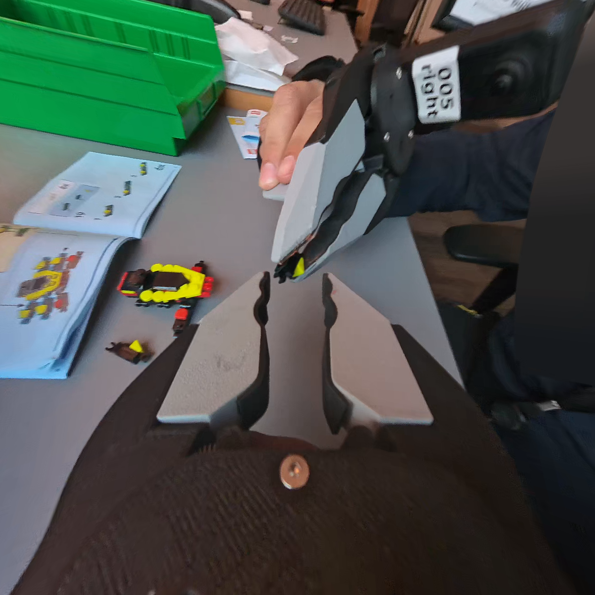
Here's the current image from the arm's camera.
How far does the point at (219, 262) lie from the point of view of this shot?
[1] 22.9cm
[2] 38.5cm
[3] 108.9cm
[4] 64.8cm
[1] 22.9cm
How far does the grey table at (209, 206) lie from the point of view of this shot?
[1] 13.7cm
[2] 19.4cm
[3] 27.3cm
[3] 27.3cm
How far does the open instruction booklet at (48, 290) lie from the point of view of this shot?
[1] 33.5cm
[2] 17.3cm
[2] 17.3cm
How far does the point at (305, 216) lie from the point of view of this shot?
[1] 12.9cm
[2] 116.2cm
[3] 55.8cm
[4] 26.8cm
[1] 12.9cm
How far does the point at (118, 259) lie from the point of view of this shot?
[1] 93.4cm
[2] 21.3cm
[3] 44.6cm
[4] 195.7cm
[2] 21.3cm
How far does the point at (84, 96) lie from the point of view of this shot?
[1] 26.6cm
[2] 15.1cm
[1] 26.6cm
